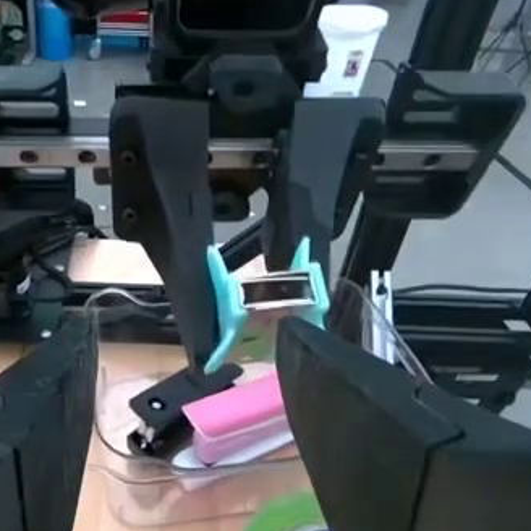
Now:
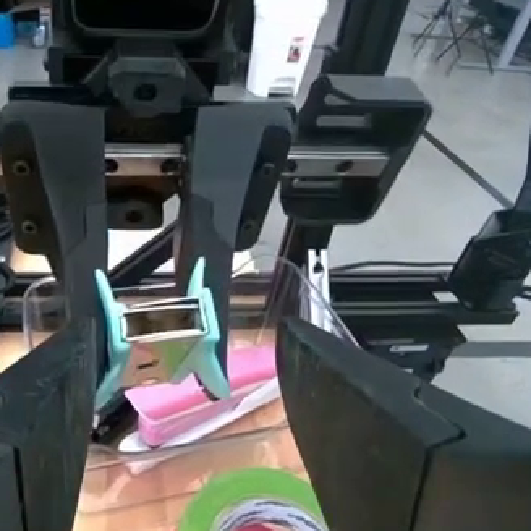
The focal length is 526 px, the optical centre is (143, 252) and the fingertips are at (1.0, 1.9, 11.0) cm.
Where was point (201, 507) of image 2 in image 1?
[258, 530]
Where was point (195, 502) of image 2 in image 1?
[251, 524]
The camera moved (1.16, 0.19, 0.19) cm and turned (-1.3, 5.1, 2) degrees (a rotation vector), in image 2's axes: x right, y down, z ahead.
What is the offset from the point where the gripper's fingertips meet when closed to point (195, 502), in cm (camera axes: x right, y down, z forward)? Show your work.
Match in image 1: (251, 524)
Lens distortion: small, but the point shifts too little to triangulate reliably
Depth by eye ≈ 33.5 cm
Right of the camera = (x − centre x) × depth ÷ focal length = (195 − 143) × 33.5 ÷ 526 = 3.3 cm
Down from the camera = (y − centre y) × depth ÷ focal length = (502 − 252) × 33.5 ÷ 526 = 15.9 cm
Offset = (right, down, depth) − fingertips = (3.3, 15.9, 33.5) − (1.0, 1.9, 11.0) = (2.3, 14.0, 22.5) cm
Between the fingers? no
